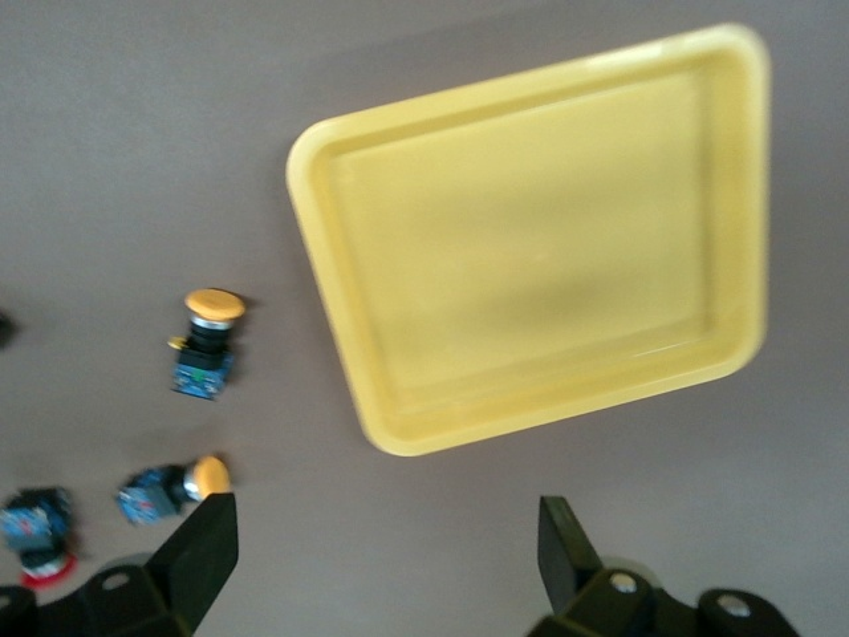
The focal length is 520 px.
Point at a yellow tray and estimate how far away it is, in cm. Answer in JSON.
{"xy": [317, 239], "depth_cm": 35.3}
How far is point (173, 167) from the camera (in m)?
0.356
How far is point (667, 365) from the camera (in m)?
0.433
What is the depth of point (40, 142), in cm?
34.2
